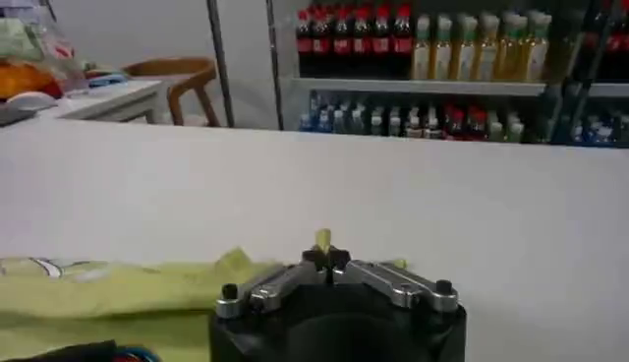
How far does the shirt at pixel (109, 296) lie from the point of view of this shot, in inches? I'd estimate 10.5 in.
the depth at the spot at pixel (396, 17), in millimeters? 1124 mm from the camera.
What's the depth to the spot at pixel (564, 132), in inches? It's 40.2 in away.
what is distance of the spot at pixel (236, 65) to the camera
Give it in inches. The depth is 76.2 in.
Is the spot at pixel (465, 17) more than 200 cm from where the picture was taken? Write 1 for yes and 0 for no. 0
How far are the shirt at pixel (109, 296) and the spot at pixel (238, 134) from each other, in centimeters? Looks like 37.5 cm.
